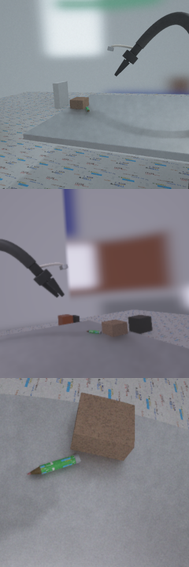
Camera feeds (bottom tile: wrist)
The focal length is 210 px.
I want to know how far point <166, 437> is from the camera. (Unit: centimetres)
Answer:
49.5 cm
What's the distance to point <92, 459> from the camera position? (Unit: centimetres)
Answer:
42.8 cm
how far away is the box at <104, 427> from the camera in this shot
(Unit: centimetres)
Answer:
38.6 cm
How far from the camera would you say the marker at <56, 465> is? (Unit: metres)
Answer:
0.390 m
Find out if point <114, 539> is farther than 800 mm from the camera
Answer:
Nope
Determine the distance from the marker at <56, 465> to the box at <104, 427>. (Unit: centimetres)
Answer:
11.3 cm
